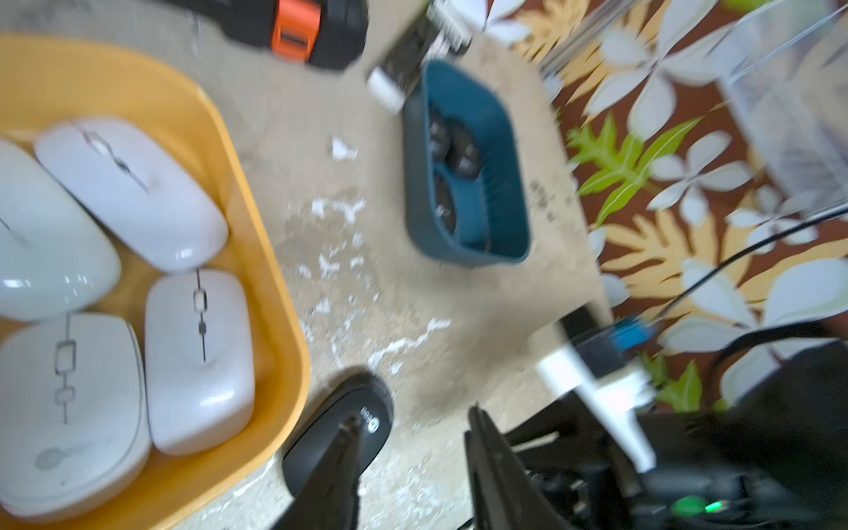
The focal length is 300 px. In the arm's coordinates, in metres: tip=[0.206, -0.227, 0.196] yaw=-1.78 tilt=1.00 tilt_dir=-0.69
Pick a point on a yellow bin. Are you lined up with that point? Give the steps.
Yellow bin: at (139, 85)
Spot straight below the gripper: (285, 401)
Gap right in the picture ≈ -0.127 m
Gap up in the picture ≈ 0.180 m
Picture right, in the arm's axes = (cos(yaw), sin(yaw)) = (cos(-1.78), sin(-1.78)) = (-0.208, -0.978)
Picture up, in the arm's axes = (-sin(yaw), cos(yaw)) = (0.978, -0.208)
Move = gap right × picture right + gap up × picture up = -0.127 × (-0.208, -0.978) + 0.180 × (0.978, -0.208) = (0.202, 0.087) m
Goal = tip + move = (0.206, -0.227) + (0.202, 0.087) = (0.408, -0.140) m
Distance to move = √(0.202² + 0.087²) = 0.220 m
Lined up (within 0.02 m)? 0.220 ≥ 0.02, so no
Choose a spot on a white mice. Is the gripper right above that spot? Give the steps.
White mice: at (110, 164)
Spot straight below the gripper: (285, 401)
Gap right in the picture ≈ -0.133 m
Gap up in the picture ≈ 0.135 m
Picture right, in the arm's axes = (cos(yaw), sin(yaw)) = (cos(-1.78), sin(-1.78)) = (-0.208, -0.978)
Picture up, in the arm's axes = (-sin(yaw), cos(yaw)) = (0.978, -0.208)
Move = gap right × picture right + gap up × picture up = -0.133 × (-0.208, -0.978) + 0.135 × (0.978, -0.208) = (0.160, 0.102) m
Goal = tip + move = (0.206, -0.227) + (0.160, 0.102) = (0.366, -0.125) m
Distance to move = √(0.160² + 0.102²) = 0.190 m
Lined up (within 0.02 m)? 0.190 ≥ 0.02, so no
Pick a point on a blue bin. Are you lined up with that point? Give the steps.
Blue bin: at (490, 238)
Spot straight below the gripper: (285, 401)
Gap right in the picture ≈ 0.242 m
Gap up in the picture ≈ 0.193 m
Picture right, in the arm's axes = (cos(yaw), sin(yaw)) = (cos(-1.78), sin(-1.78)) = (-0.208, -0.978)
Picture up, in the arm's axes = (-sin(yaw), cos(yaw)) = (0.978, -0.208)
Move = gap right × picture right + gap up × picture up = 0.242 × (-0.208, -0.978) + 0.193 × (0.978, -0.208) = (0.138, -0.277) m
Goal = tip + move = (0.206, -0.227) + (0.138, -0.277) = (0.344, -0.504) m
Distance to move = √(0.138² + (-0.277)²) = 0.309 m
Lined up (within 0.02 m)? 0.309 ≥ 0.02, so no
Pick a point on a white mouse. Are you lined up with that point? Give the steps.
White mouse: at (75, 433)
Spot straight below the gripper: (285, 401)
Gap right in the picture ≈ -0.106 m
Gap up in the picture ≈ -0.009 m
Picture right, in the arm's axes = (cos(yaw), sin(yaw)) = (cos(-1.78), sin(-1.78)) = (-0.208, -0.978)
Picture up, in the arm's axes = (-sin(yaw), cos(yaw)) = (0.978, -0.208)
Move = gap right × picture right + gap up × picture up = -0.106 × (-0.208, -0.978) + (-0.009) × (0.978, -0.208) = (0.013, 0.106) m
Goal = tip + move = (0.206, -0.227) + (0.013, 0.106) = (0.219, -0.121) m
Distance to move = √(0.013² + 0.106²) = 0.107 m
Lined up (within 0.02 m)? 0.107 ≥ 0.02, so no
